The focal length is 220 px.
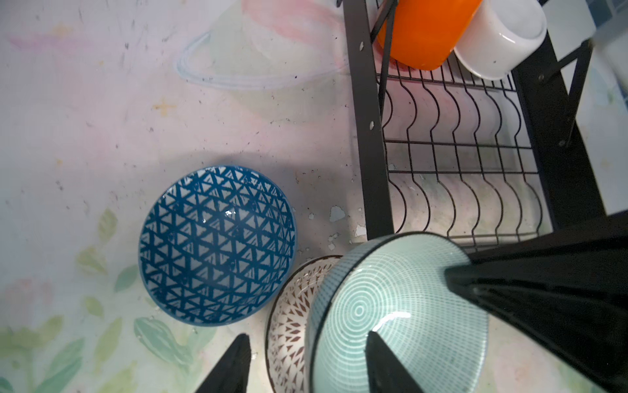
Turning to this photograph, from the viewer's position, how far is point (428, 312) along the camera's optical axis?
13.4 centimetres

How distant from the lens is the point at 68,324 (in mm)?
197

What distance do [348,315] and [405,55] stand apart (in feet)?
1.015

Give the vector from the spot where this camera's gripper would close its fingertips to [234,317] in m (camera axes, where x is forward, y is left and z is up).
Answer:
(0.059, 0.051, -0.019)

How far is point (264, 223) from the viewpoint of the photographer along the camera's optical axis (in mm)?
213

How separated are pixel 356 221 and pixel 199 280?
0.586 ft

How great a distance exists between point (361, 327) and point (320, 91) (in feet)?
0.879

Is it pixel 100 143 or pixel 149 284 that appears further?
pixel 100 143

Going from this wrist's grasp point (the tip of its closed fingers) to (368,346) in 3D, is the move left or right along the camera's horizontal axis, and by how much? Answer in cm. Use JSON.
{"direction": "right", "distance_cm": 2.4}

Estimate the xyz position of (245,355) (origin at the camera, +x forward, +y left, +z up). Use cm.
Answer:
(8.5, 2.3, -5.2)

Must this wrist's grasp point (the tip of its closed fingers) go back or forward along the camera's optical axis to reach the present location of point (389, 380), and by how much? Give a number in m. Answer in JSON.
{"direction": "back", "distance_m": 0.029}

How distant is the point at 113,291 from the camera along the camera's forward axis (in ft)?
0.683

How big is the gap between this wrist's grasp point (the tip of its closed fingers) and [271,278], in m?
0.094

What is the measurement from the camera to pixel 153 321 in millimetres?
209

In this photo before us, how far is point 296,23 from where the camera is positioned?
0.309 meters

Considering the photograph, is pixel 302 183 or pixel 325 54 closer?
pixel 302 183

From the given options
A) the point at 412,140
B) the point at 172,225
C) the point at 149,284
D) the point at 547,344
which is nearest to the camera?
the point at 547,344

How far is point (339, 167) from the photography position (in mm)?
279

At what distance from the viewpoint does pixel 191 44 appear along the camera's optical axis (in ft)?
0.895

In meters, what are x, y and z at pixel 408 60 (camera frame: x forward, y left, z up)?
(0.294, -0.136, 0.187)

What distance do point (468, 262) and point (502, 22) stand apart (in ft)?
1.008

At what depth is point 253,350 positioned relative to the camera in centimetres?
22.0

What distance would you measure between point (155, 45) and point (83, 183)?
17.1 cm

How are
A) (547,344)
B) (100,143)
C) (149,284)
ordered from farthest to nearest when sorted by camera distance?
(100,143) → (149,284) → (547,344)

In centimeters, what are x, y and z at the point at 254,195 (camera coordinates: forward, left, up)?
(20.5, 4.9, 1.3)

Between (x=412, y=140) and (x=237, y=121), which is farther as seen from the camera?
(x=412, y=140)

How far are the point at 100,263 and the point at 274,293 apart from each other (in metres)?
0.181
